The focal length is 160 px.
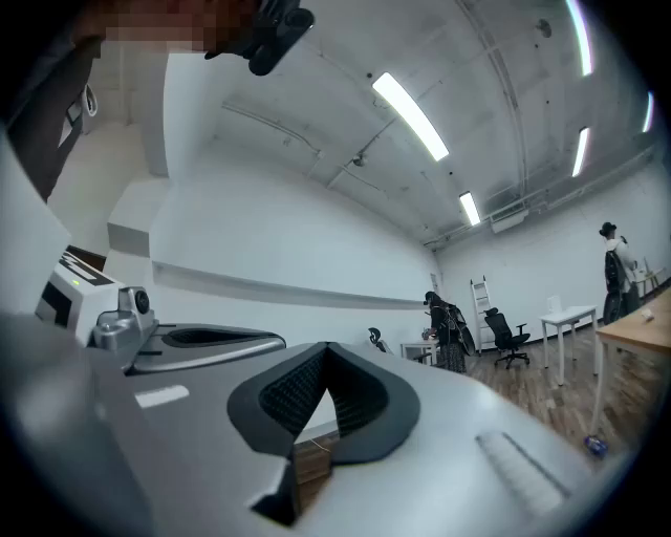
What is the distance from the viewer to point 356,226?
2419mm

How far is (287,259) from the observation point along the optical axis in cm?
153.8

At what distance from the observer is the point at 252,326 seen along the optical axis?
1.289 metres

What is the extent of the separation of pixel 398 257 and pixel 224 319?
112.70 inches

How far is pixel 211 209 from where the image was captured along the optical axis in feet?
3.952

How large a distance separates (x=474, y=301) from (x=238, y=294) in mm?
4869

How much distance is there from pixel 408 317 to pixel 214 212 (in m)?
3.331

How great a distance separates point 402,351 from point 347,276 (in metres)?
1.668

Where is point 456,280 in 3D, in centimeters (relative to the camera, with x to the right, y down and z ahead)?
(339.3, 41.3, 370.6)

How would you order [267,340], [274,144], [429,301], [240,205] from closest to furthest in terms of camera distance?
[267,340]
[240,205]
[274,144]
[429,301]

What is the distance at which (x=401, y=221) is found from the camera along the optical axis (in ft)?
10.432

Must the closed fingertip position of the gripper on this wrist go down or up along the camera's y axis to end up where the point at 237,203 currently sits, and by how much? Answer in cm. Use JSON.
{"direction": "up", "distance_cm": 66.6}

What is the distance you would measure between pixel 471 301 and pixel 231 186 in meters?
5.284

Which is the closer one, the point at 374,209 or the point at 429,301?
the point at 429,301

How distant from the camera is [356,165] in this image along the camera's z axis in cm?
172.1

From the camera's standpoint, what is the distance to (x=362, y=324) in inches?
80.83

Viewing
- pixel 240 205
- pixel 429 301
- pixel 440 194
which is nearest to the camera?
pixel 240 205

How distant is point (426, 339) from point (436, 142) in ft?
9.215

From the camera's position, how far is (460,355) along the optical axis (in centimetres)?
175.7

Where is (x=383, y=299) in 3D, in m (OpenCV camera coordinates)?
(0.814, 0.553, 2.484)

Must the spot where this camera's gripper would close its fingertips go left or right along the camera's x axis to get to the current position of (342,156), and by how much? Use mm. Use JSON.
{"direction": "right", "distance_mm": 135}

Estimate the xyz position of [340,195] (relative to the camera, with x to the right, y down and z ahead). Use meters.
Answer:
(0.111, -1.125, 2.416)

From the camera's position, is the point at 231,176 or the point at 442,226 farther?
the point at 442,226

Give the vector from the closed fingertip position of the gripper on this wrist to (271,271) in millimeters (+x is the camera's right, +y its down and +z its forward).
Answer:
(-565, -2, 1292)

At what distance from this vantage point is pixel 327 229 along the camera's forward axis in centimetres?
200.7

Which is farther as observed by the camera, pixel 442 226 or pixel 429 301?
pixel 442 226

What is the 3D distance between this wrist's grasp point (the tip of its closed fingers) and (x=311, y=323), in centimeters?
165.8
